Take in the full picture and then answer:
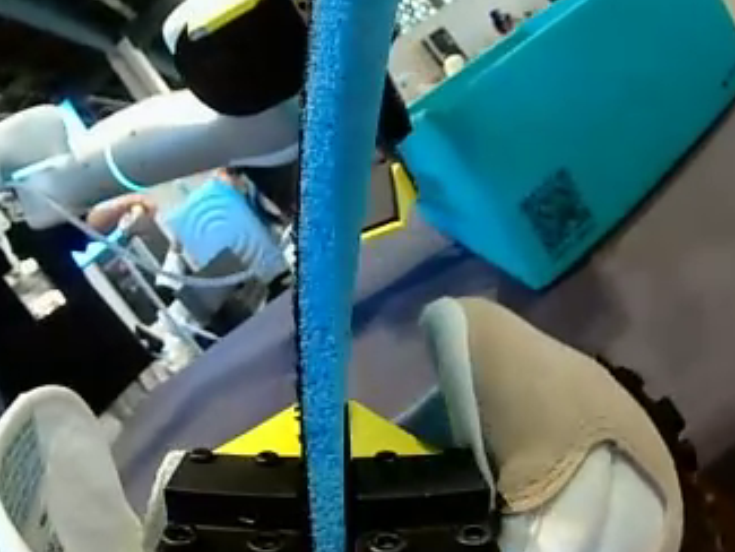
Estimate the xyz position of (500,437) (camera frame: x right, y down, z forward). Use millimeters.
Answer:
(26, 32, 87)

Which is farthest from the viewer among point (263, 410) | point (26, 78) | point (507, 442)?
point (26, 78)

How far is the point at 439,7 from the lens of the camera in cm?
700.3

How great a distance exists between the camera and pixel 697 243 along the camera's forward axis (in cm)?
22.4

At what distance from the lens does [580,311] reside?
0.263 m

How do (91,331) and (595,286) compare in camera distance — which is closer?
(595,286)

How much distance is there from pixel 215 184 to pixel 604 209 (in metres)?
3.115

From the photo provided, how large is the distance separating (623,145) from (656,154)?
0.112 ft

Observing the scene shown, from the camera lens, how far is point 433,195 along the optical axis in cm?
43.3

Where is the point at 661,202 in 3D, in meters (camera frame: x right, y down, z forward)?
(0.204, -0.045, 0.281)

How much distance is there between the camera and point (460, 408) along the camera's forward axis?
9.3 centimetres

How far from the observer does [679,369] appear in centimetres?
17.4

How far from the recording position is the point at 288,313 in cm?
73.2

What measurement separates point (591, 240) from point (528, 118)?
3.72 inches

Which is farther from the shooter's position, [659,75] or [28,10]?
[28,10]

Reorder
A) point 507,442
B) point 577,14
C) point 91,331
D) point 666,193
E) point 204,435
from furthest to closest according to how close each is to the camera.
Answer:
1. point 91,331
2. point 204,435
3. point 666,193
4. point 577,14
5. point 507,442

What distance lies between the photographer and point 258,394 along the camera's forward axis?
0.503 meters

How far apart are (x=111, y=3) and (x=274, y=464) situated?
772.0 centimetres

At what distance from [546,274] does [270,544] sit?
0.273 meters

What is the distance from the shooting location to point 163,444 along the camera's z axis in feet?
1.841

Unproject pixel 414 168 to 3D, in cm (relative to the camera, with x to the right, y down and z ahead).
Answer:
(4.3, -9.5, 41.5)

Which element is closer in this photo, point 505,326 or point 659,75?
point 505,326

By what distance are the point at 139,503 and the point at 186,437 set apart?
11.4cm
